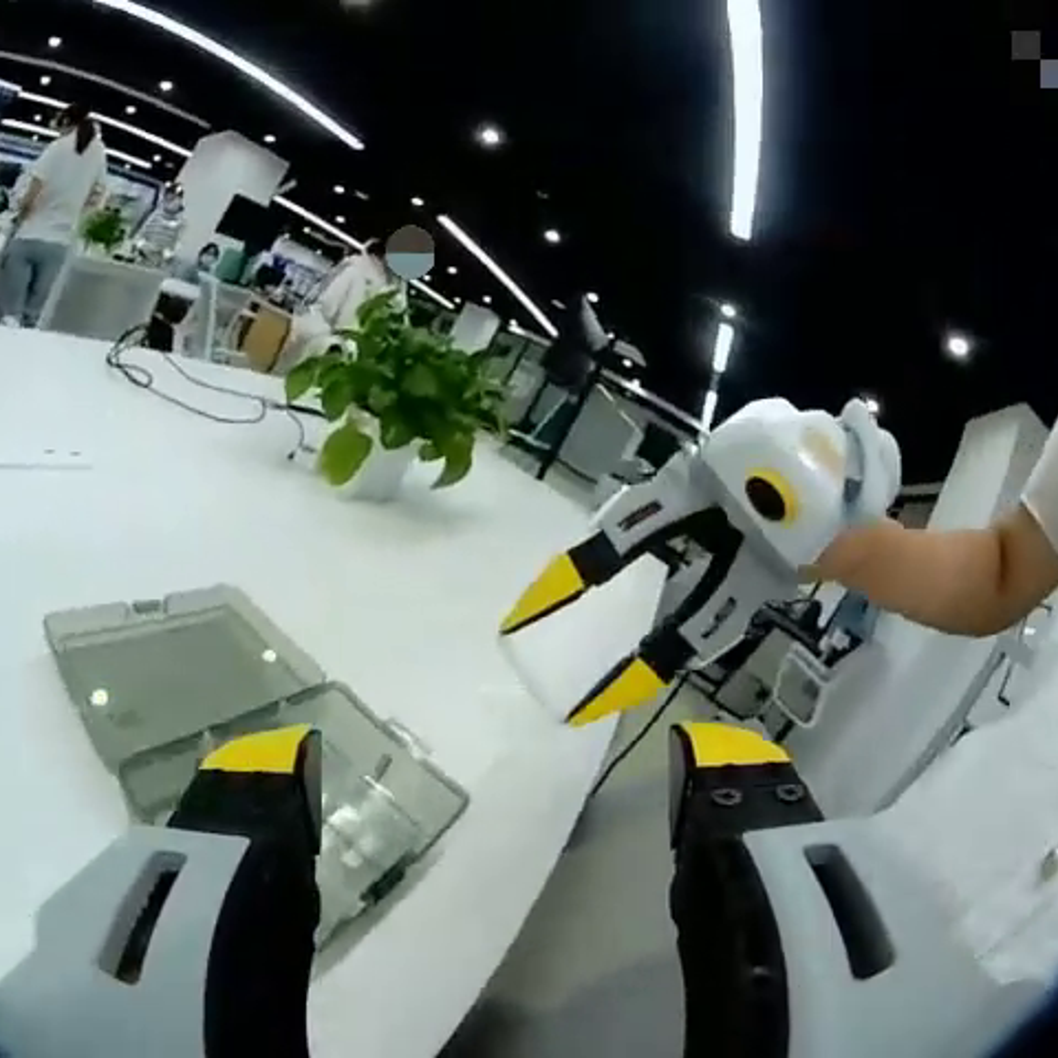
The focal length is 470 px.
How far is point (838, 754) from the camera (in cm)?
159.5
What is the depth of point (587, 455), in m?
5.67
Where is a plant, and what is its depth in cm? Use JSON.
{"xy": [400, 373], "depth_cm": 64.5}
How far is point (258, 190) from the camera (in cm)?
373.1
